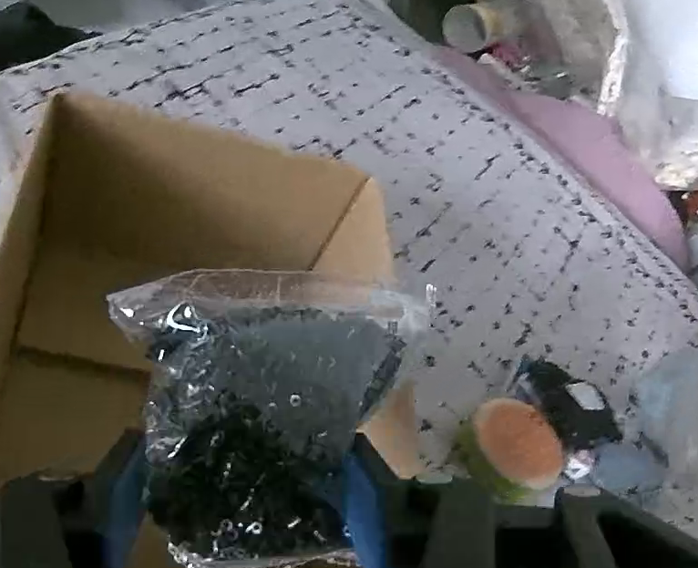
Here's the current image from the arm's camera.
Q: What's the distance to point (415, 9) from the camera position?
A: Around 73.4cm.
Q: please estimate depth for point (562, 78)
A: Around 76.0cm.
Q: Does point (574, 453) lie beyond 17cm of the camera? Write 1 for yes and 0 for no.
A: 1
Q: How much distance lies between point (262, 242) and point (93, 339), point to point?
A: Around 9.3cm.
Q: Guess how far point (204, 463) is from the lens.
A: Around 12.6cm.
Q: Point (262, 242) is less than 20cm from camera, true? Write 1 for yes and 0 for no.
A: 0
